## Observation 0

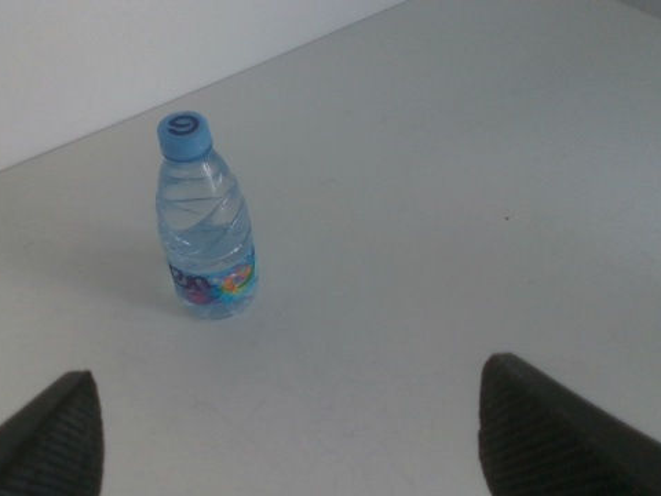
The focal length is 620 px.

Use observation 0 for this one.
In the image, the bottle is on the left.
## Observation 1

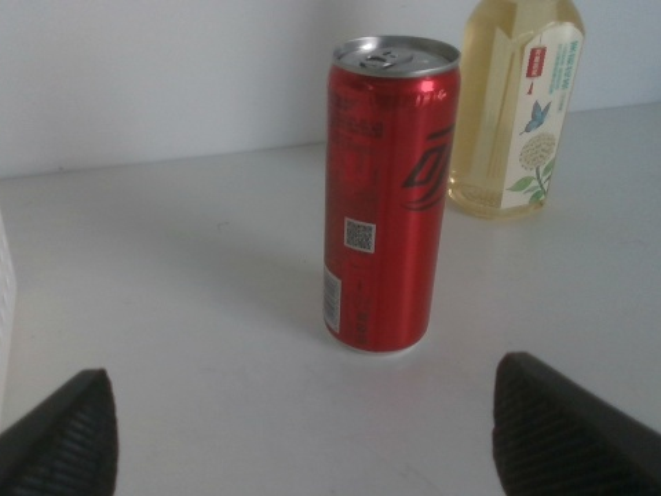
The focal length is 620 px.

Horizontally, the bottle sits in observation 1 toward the right.
